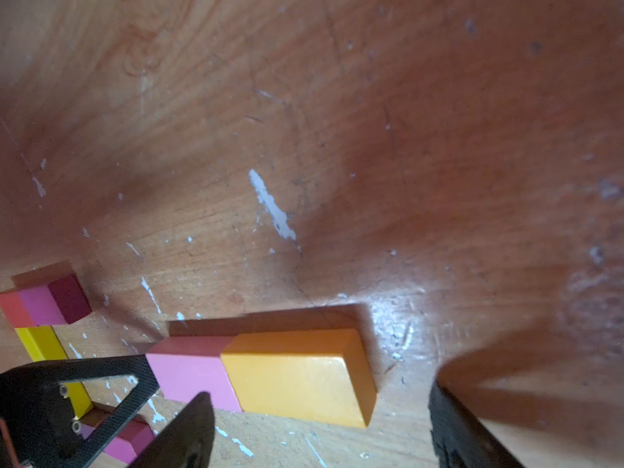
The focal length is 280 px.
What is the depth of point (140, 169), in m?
0.133
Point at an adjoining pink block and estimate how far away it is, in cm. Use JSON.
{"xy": [184, 360], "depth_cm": 13.3}
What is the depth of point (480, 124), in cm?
7.1
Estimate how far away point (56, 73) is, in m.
0.137
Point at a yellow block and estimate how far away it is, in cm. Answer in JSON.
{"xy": [299, 374], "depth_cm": 10.3}
